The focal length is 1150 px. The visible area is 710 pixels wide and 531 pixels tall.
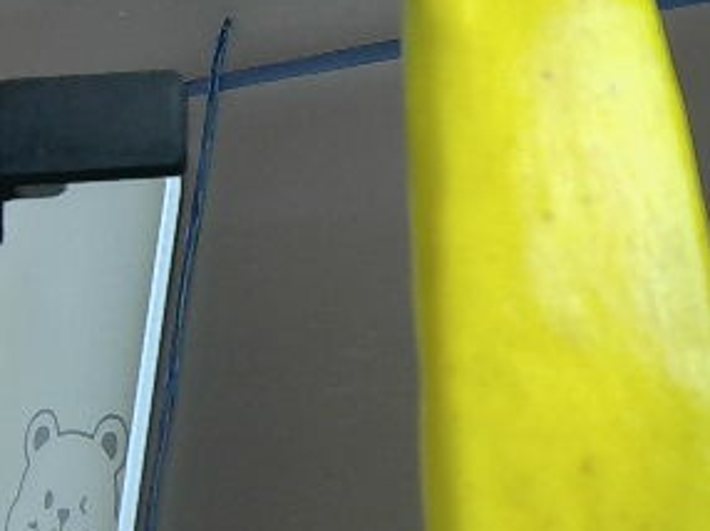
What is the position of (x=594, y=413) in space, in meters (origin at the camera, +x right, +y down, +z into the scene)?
(0.024, 0.015, 0.112)

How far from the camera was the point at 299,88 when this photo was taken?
59.4cm

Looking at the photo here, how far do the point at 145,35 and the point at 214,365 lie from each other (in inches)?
8.75

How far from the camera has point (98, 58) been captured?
733 mm

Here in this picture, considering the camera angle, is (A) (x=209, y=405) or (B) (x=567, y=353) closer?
(B) (x=567, y=353)

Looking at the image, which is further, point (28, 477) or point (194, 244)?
point (28, 477)

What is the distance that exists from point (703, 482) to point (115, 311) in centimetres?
57.9

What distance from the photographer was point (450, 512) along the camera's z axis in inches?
4.51

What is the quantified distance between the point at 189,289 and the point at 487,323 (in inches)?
20.48

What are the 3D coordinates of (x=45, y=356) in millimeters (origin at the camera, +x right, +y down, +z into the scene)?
(-182, 54, 706)

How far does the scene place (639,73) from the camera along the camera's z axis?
0.396 ft

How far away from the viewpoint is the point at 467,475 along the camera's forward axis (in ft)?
0.371

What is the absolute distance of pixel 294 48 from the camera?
604 millimetres

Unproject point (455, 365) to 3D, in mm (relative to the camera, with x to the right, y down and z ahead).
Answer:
(10, 10, 115)

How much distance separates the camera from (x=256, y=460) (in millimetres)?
563

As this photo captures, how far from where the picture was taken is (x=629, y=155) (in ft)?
0.384

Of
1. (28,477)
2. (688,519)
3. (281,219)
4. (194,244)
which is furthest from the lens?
(28,477)

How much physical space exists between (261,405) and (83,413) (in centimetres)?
14.7

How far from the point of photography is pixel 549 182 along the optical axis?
11.5 cm

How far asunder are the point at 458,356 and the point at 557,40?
35mm

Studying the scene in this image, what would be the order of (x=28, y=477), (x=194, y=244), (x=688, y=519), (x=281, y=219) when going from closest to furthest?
(x=688, y=519) < (x=281, y=219) < (x=194, y=244) < (x=28, y=477)

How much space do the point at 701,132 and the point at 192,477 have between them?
0.314 meters

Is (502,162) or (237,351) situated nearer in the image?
(502,162)
